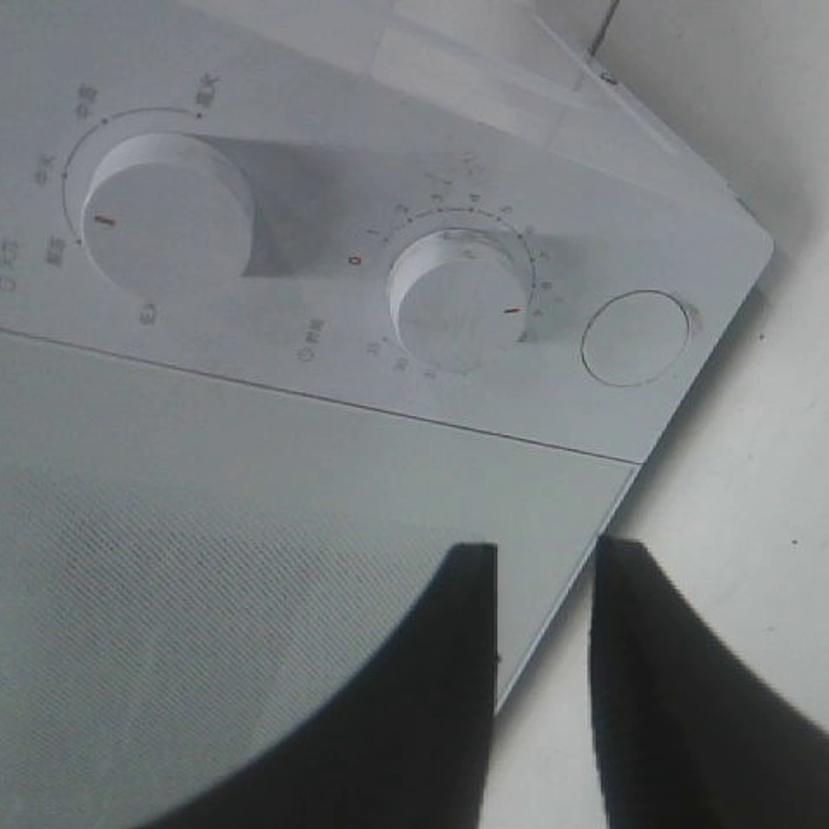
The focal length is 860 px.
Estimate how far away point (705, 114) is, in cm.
36.9
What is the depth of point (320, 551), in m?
0.29
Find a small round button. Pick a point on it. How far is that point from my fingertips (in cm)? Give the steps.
Where the fingertips would meet: pixel (542, 604), depth ≈ 12.0 cm
Small round button: pixel (638, 335), depth ≈ 27.4 cm
Forward = object depth - fingertip depth = 27.4 - 12.0 = 15.4 cm
Right of the fingertips ≈ 3.1 cm
Down from the fingertips ≈ -4.5 cm
Total distance = √(forward² + right² + down²) = √(15.4² + 3.1² + (-4.5)²) = 16.3 cm
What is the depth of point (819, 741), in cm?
7.2
